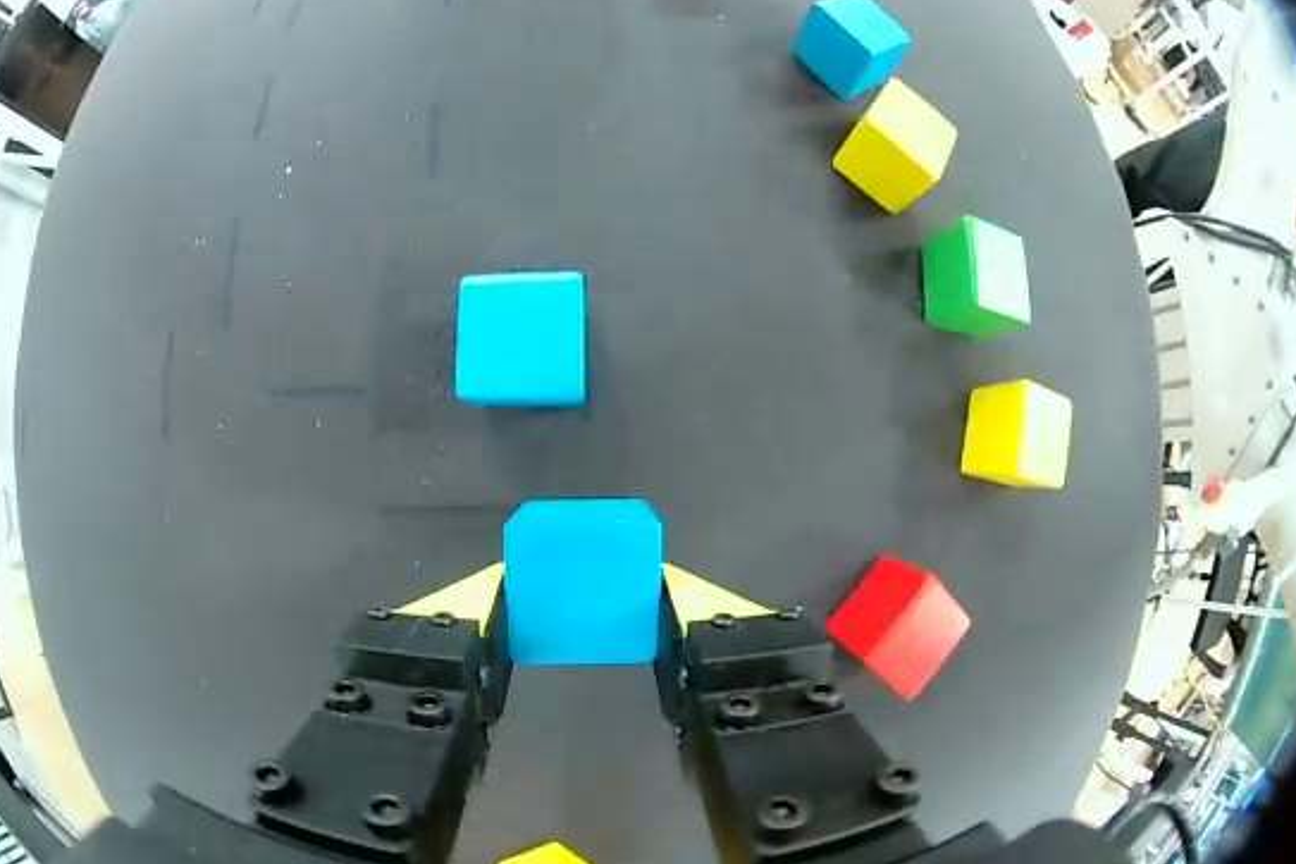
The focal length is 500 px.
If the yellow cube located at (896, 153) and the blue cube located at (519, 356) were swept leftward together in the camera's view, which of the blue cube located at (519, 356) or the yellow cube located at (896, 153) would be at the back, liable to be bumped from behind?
The yellow cube.
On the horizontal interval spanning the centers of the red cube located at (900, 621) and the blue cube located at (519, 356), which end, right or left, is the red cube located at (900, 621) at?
Right.
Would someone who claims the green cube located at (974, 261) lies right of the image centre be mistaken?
No.
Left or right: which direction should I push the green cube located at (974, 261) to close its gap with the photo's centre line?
Left.
